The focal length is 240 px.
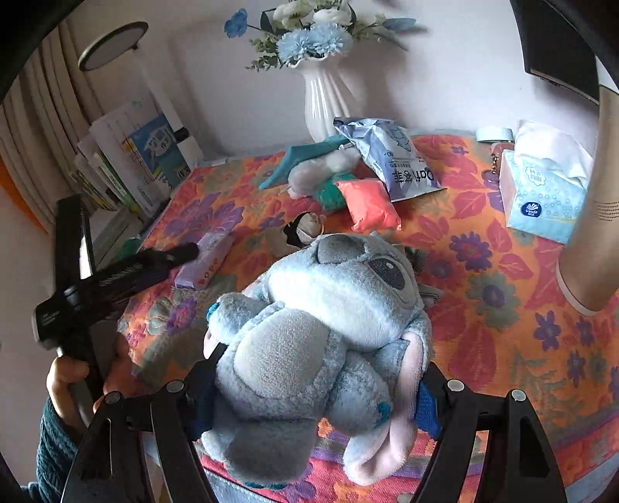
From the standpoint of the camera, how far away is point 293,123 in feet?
1.474

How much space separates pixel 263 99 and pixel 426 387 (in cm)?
55.6

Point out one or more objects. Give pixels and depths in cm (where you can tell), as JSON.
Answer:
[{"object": "blue-white packet", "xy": [391, 155], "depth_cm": 21.2}, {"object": "teal cloth", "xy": [294, 163], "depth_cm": 24.2}, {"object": "white vase", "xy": [323, 105], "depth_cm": 29.5}, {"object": "coral pouch", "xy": [368, 205], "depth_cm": 20.3}, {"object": "tissue box", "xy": [542, 194]}, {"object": "white plush", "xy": [321, 174], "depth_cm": 24.3}]

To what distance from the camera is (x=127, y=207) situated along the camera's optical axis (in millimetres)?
442

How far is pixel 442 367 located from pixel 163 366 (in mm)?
237

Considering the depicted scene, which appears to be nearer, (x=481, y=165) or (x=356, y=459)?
(x=356, y=459)

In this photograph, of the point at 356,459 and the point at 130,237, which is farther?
the point at 130,237

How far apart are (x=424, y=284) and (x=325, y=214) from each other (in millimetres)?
141

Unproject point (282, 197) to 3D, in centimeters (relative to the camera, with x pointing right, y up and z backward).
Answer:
(-4.1, 10.1, -31.1)

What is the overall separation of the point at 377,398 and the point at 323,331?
0.033 m

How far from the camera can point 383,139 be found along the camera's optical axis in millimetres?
213

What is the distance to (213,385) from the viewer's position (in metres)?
0.077

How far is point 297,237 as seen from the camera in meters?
0.213

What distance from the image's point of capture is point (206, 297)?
0.749 feet

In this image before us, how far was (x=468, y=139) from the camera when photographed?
297 mm

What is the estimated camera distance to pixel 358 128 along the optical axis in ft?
0.773

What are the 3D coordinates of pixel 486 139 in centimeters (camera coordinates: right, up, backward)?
(26.9, 20.4, -25.0)

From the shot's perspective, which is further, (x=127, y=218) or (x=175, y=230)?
(x=127, y=218)
